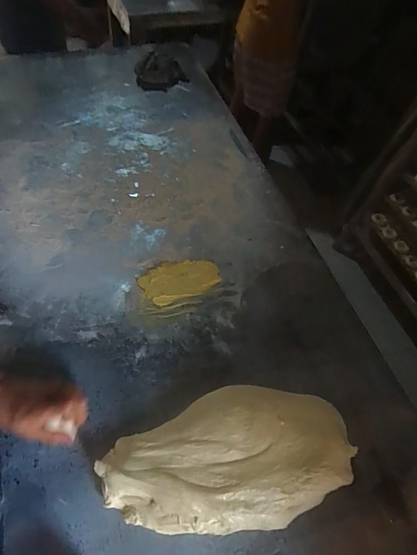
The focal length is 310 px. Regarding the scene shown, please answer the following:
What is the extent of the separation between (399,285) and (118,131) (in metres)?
1.558

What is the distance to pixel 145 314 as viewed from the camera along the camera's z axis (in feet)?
1.748

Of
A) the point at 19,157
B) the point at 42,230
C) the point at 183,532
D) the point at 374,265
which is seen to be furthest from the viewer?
the point at 374,265

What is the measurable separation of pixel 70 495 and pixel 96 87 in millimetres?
1115

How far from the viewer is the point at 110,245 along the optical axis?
0.625 meters

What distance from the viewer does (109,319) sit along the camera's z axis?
1.705 feet

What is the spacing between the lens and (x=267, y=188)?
2.559 ft

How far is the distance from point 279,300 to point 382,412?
250 mm

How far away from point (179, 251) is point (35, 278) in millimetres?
276

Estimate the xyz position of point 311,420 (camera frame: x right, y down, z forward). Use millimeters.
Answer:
(148, 209, 448)

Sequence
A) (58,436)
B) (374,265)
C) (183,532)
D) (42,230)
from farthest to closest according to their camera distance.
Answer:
(374,265) > (42,230) > (58,436) > (183,532)

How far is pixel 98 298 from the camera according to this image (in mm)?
541

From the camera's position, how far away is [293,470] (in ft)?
1.317

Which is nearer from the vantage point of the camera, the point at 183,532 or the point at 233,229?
the point at 183,532

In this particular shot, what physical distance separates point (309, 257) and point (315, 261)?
0.043 feet

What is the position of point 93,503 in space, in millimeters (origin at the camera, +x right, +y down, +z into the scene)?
(-153, 300, 373)

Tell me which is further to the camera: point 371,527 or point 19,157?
point 19,157

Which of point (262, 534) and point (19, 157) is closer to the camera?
point (262, 534)

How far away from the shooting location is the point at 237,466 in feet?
1.286

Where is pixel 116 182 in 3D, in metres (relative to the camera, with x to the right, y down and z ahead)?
(-0.216, -0.215, 0.726)

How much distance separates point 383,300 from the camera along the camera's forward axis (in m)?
1.866

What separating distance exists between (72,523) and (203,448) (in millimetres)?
193

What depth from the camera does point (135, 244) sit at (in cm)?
63.2
